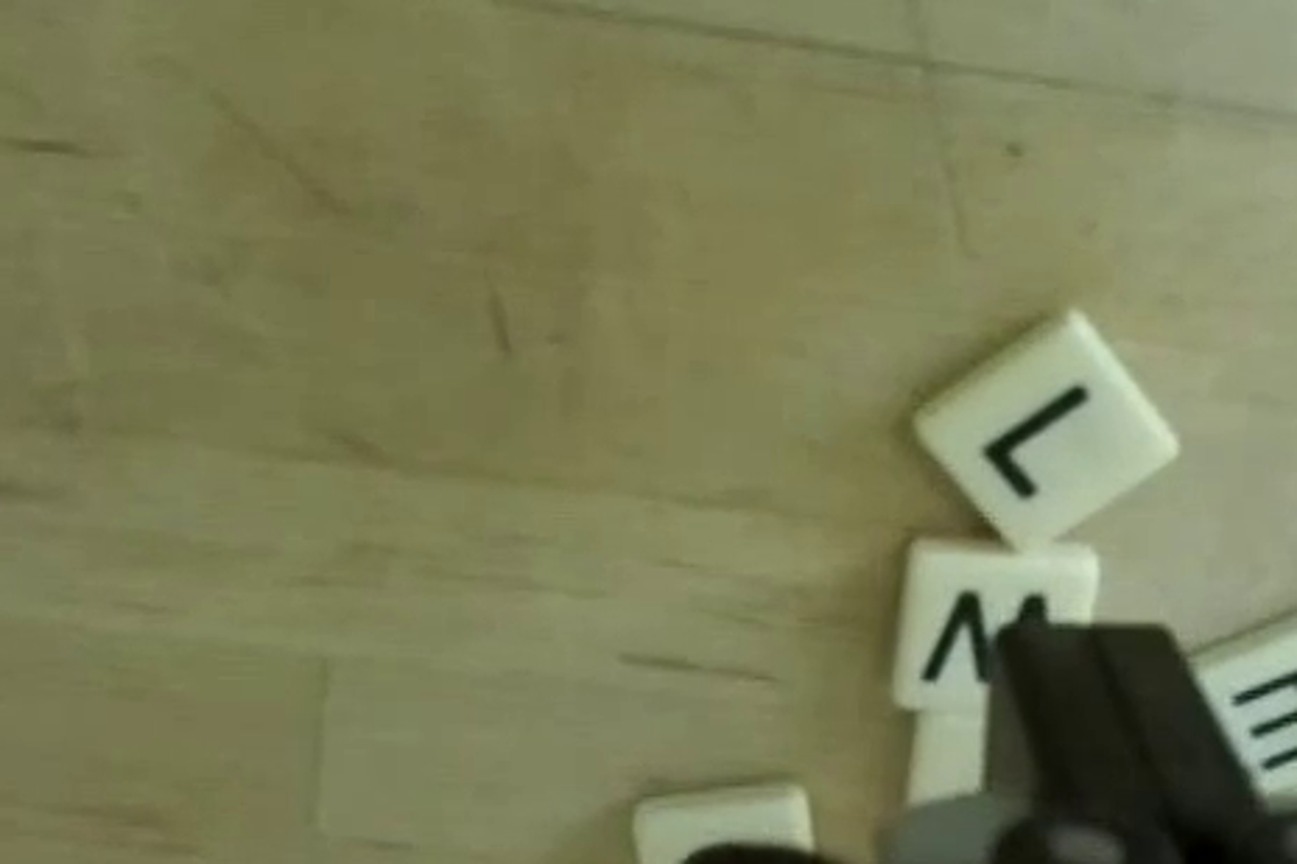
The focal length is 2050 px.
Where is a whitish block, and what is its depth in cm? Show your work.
Location: (1041, 429)
Opposite edges: (965, 492), (1129, 375)
Apparent span = sqrt((1129 - 965)^2 + (492 - 375)^2) = 201 px
Physical span: about 1.9 cm
Depth = focal length * physical span / apparent span = 2050 * 1.9 / 201 = 19.4 cm
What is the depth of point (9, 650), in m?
0.206
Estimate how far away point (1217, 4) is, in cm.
17.6
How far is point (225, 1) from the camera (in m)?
0.173
